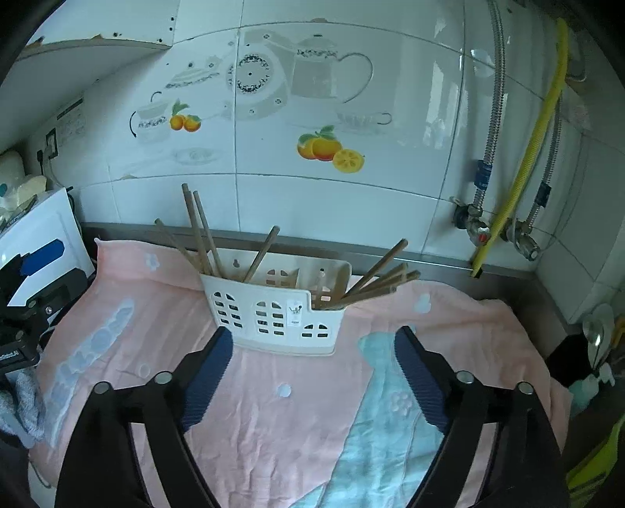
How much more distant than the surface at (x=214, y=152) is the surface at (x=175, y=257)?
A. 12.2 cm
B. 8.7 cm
B. 8.7 cm
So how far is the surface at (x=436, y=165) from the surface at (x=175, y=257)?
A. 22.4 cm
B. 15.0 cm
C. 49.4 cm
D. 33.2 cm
C. 49.4 cm
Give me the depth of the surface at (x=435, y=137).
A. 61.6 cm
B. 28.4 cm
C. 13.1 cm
B. 28.4 cm
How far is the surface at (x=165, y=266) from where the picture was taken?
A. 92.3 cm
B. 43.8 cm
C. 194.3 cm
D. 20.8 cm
B. 43.8 cm
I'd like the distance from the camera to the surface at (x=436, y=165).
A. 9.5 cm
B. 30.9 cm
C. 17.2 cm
B. 30.9 cm
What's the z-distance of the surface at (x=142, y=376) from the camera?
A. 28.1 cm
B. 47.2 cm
A. 28.1 cm
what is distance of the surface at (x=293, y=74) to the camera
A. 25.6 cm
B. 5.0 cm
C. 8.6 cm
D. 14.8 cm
A. 25.6 cm
